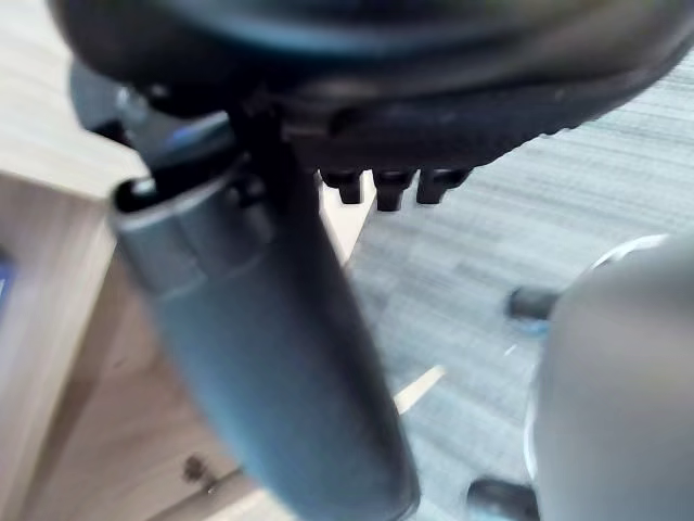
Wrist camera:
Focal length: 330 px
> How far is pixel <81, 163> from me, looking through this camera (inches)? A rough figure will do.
Approximately 10 inches.
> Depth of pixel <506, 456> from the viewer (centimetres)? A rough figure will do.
Approximately 56 centimetres.
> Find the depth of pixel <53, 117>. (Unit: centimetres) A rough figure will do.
Approximately 23 centimetres.
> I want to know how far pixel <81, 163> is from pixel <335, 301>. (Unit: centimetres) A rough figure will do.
Approximately 29 centimetres.
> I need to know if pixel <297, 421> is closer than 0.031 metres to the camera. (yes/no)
No.
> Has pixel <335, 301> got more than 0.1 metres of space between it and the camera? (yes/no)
No.
